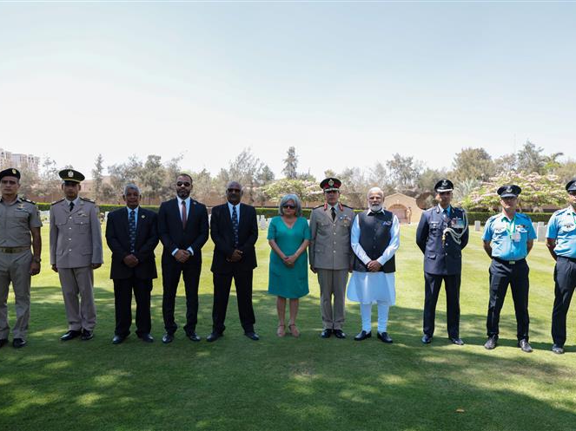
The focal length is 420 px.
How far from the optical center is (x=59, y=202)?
18.3 feet

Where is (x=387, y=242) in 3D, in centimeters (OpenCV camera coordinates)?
(133, 36, 569)

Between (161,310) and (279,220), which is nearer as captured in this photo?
(279,220)

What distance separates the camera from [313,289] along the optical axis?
9533 mm

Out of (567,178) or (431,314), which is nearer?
(431,314)

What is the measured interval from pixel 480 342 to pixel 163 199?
6427 centimetres

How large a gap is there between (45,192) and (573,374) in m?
68.0

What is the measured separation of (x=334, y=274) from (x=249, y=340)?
1445 mm

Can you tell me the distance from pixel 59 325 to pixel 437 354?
5.26 m

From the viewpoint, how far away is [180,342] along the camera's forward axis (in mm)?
5494

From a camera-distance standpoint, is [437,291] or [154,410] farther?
[437,291]

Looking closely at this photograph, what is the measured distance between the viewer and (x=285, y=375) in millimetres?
4367

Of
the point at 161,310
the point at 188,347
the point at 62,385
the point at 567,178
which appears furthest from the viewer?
the point at 567,178

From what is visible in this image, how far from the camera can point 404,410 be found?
11.9 feet

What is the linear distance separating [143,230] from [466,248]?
15.2 meters

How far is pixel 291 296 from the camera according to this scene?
5720 mm

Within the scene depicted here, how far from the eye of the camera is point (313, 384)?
415 centimetres

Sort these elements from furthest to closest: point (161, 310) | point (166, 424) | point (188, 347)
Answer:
point (161, 310)
point (188, 347)
point (166, 424)

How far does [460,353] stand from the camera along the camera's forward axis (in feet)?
17.0

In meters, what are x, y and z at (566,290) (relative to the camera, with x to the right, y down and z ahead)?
(3.47, 0.94, 5.33)

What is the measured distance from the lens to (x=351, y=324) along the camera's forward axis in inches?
258

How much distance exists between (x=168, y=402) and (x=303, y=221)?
2.95m

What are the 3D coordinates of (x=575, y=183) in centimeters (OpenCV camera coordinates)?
(361, -40, 536)
